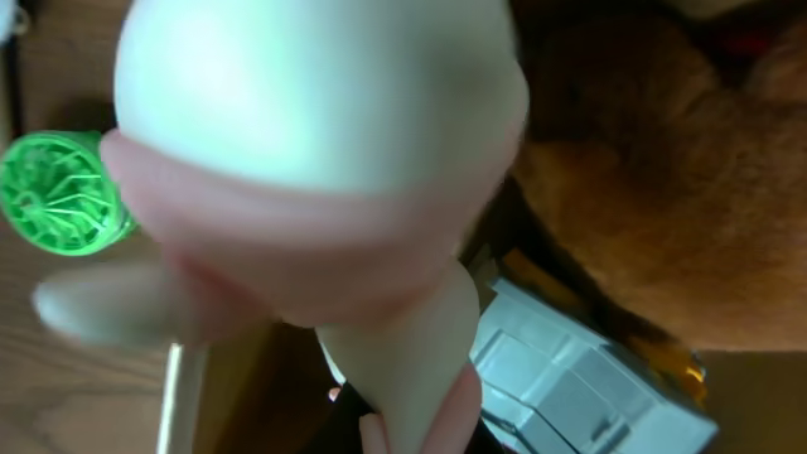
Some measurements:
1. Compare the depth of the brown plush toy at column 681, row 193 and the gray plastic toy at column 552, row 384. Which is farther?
the gray plastic toy
